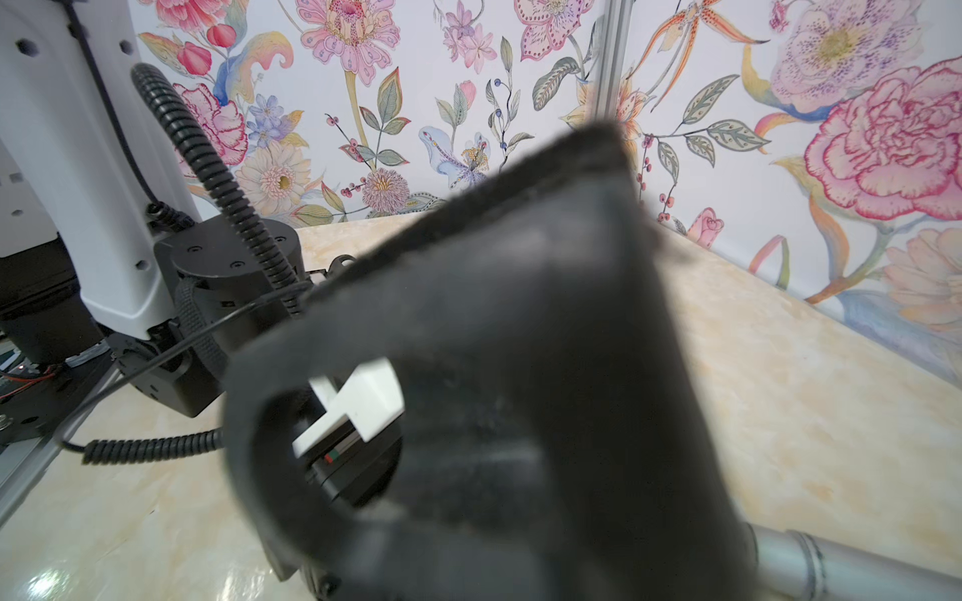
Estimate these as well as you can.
To be level with the silver microphone at pixel <853, 569>, the gripper must still advance 2.8 cm.
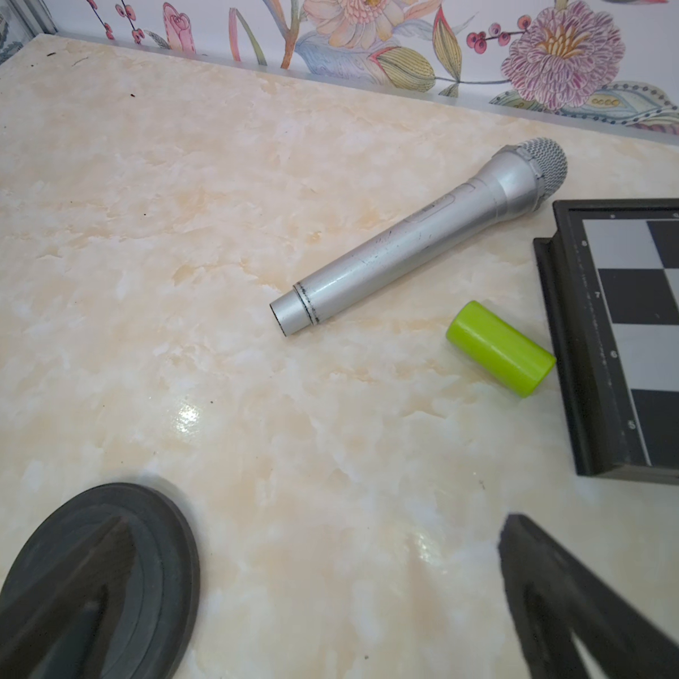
To be level with the smooth lime-green cylinder, the gripper must still advance 14.3 cm.
